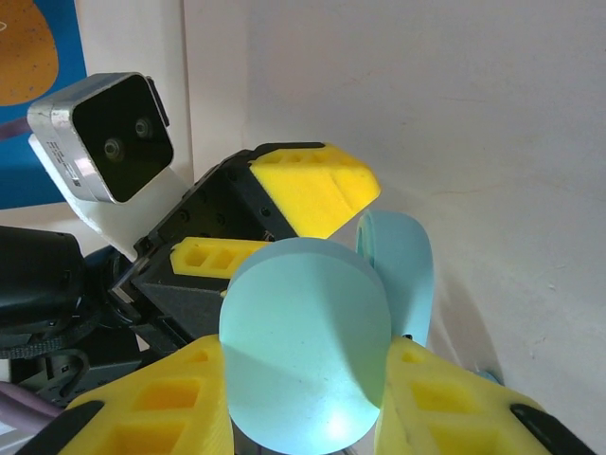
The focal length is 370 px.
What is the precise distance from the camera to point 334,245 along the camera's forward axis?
83mm

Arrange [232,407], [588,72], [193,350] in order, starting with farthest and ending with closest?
[588,72], [193,350], [232,407]

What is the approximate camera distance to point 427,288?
9.6cm

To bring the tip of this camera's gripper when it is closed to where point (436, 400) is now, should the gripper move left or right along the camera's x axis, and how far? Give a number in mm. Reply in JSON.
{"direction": "right", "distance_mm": 25}

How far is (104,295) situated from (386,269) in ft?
0.579

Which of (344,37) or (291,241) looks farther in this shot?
(344,37)

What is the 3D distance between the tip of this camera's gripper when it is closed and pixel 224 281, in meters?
0.041

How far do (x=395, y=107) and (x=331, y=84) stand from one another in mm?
64

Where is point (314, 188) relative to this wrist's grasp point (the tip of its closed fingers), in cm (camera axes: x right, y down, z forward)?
(0.5, -5.2, 8.1)

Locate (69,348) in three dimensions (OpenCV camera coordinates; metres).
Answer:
(-0.141, 0.073, 0.224)

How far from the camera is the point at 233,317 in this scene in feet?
0.266

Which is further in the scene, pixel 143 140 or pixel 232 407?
pixel 143 140

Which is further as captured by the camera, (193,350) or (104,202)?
(104,202)

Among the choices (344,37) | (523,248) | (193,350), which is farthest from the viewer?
(344,37)

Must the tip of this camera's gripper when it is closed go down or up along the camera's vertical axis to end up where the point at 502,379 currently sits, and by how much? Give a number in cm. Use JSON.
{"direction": "down", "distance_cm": 4.4}

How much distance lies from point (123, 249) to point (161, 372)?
4.69 inches

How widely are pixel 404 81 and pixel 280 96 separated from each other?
144 millimetres

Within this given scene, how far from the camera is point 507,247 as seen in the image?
0.570ft

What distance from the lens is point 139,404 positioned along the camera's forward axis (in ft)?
0.207

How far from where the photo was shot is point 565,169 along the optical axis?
14.7cm

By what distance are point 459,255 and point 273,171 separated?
108 mm

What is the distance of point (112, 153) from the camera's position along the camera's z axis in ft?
0.481

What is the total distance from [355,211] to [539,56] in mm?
97

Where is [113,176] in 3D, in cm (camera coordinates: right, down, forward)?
(-7.5, -2.0, 14.8)

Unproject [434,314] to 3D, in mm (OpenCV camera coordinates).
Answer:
(79, 51, 220)

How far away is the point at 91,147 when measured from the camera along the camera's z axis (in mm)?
138

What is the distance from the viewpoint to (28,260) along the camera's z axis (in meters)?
0.181
